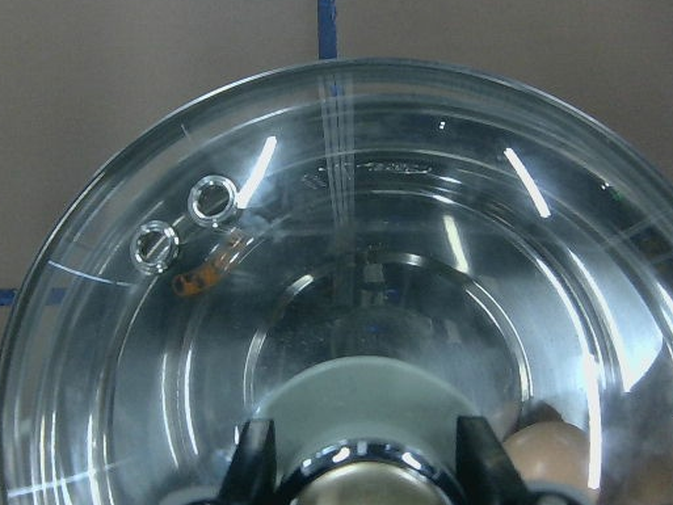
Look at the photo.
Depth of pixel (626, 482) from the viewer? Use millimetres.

Somewhere near 237 mm.

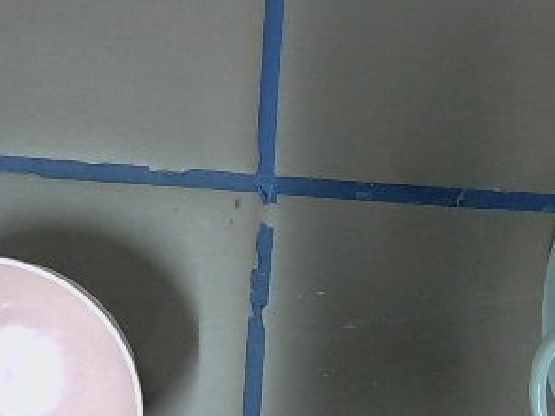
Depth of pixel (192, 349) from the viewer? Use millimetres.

Somewhere near 475 mm.

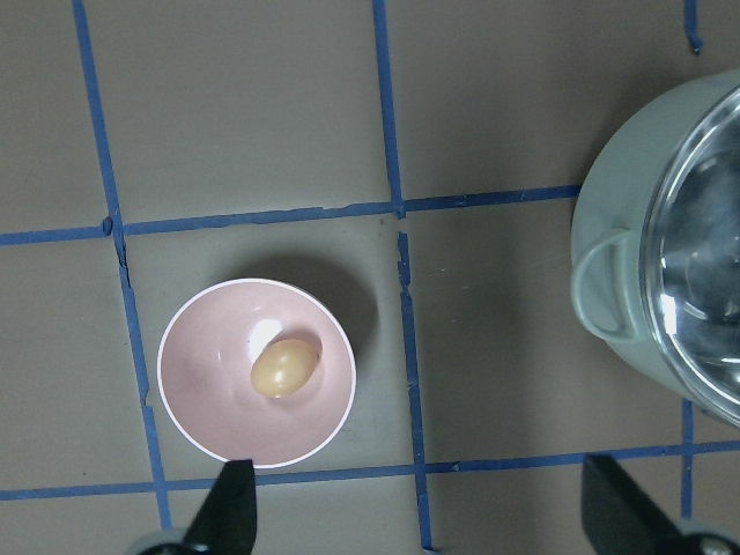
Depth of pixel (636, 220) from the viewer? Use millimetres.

Somewhere near 342 mm.

